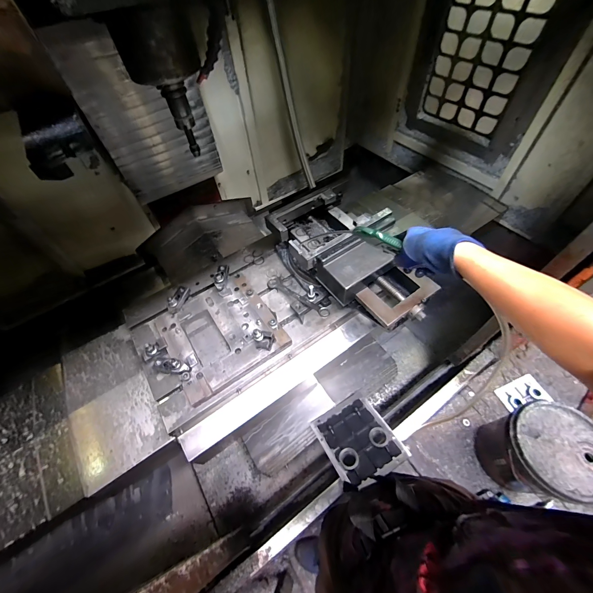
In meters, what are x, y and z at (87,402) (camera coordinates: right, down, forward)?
(-0.630, 0.321, 0.828)

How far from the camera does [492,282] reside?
1.176 feet

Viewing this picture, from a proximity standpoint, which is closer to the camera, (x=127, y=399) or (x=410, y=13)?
(x=127, y=399)

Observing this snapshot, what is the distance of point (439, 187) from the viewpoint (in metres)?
1.431

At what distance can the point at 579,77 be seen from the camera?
0.889m

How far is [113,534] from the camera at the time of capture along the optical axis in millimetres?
951

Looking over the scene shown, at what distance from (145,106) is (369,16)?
113.7 centimetres

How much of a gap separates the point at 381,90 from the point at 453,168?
55.1 centimetres

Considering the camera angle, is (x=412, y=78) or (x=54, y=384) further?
(x=412, y=78)

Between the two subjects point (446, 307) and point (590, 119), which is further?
point (446, 307)

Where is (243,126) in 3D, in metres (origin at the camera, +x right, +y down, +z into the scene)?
(-0.257, -0.830, 1.336)

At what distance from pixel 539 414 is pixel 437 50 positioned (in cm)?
150.4

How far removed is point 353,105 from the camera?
1.519 metres

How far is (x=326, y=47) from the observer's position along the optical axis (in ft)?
4.313

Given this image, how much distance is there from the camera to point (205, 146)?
123.7 centimetres

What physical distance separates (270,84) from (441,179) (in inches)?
37.76

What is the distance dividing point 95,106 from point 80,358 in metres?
0.928

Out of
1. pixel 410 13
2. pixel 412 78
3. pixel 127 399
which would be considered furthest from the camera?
pixel 412 78

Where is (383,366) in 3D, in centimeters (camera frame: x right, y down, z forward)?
(33.9, 27.5, 107.5)

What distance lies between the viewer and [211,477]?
39.41 inches

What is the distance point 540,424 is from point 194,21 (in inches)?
62.38

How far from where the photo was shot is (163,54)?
1.769 ft

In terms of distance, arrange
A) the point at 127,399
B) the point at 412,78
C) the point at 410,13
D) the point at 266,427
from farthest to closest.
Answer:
the point at 412,78 > the point at 410,13 > the point at 266,427 > the point at 127,399
